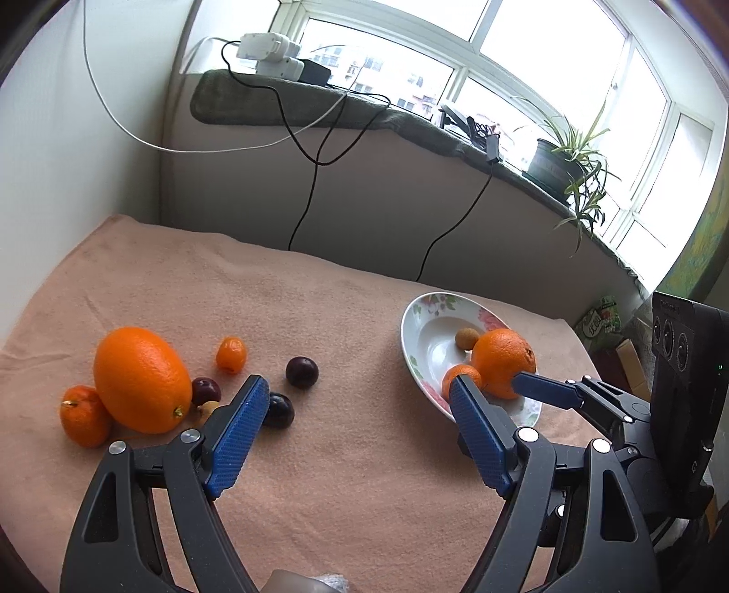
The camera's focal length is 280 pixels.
The peach-pink towelling cloth near 346,493 has a depth from the camera of 155 mm.
The distance from the camera to the spot at 401,142 is 367 mm.
The range from the camera to the spot at 467,468 is 192 mm.
From the viewpoint of this photo, the spot at 568,283 is 605 mm away.
Seen from the camera, the spot at 152,341 lies at a depth of 132 mm.
